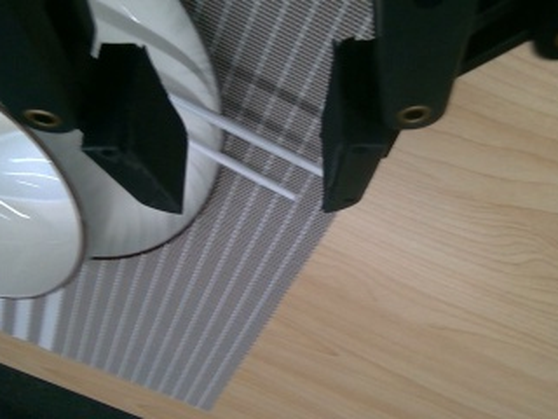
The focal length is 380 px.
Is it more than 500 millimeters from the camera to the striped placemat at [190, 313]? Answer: No.
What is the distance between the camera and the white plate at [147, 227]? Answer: The white plate at [147, 227] sits about 229 millimeters away.
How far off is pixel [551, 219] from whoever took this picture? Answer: 215 millimeters from the camera.
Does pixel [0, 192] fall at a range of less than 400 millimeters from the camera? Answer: Yes.
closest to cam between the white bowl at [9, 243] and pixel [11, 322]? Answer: The white bowl at [9, 243] is closer.
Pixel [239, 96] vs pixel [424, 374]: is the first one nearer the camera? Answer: Yes.
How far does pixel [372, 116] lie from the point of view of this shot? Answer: 71 millimeters from the camera.
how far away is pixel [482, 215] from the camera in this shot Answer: Close to 219 millimeters.
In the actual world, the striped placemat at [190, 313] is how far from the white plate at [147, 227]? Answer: ~91 millimeters
